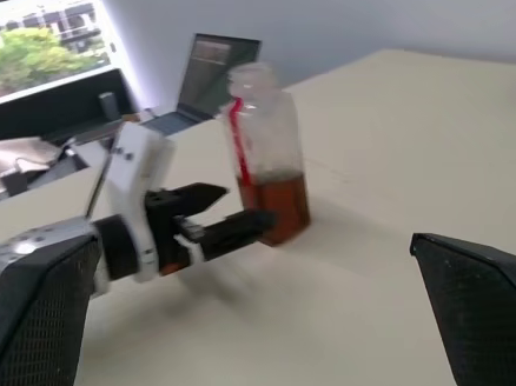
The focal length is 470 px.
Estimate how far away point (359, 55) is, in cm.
86.5
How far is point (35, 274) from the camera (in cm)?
7.4
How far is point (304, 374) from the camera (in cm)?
30.1
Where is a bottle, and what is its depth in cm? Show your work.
Pixel: (265, 165)
Endpoints: (248, 64), (287, 240)
Size in pixels = √((287 − 248)² + (240 − 64)²) = 180 px
Actual size ≈ 16.2 cm
Distance = focal length × actual size ÷ size in pixels = 470 × 16.2 ÷ 180 = 42.3 cm
